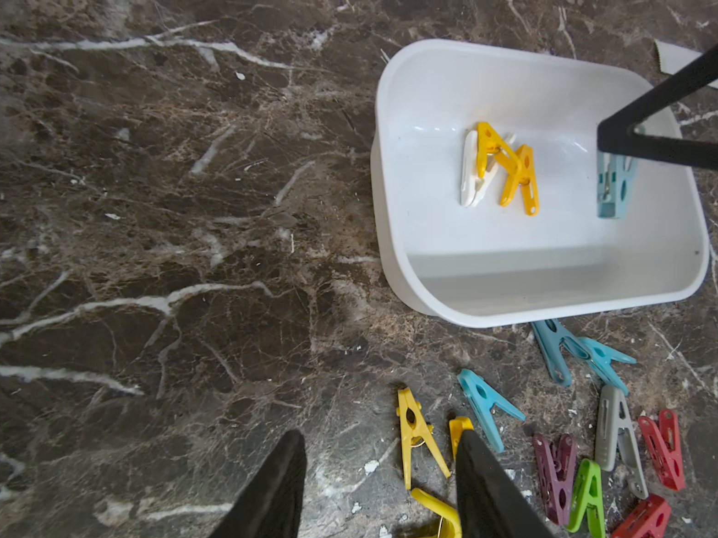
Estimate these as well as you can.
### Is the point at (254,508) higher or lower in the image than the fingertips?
In the image, the point at (254,508) appears lower than the fingertips.

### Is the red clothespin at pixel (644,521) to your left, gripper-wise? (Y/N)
N

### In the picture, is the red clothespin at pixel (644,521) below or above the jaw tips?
In the picture, the red clothespin at pixel (644,521) is below the jaw tips.

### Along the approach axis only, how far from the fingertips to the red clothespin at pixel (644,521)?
6.6 centimeters from the fingertips.

